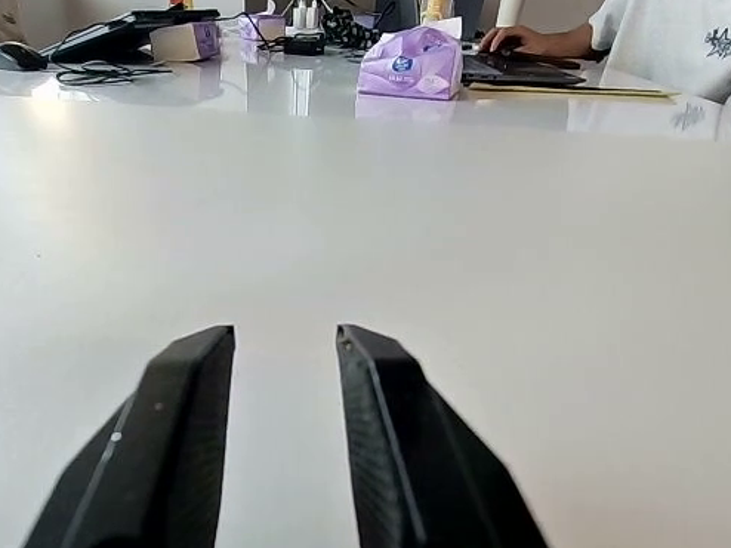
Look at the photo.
Physically, the tissue pack at (x=416, y=62) is about 12.1 centimeters in length.
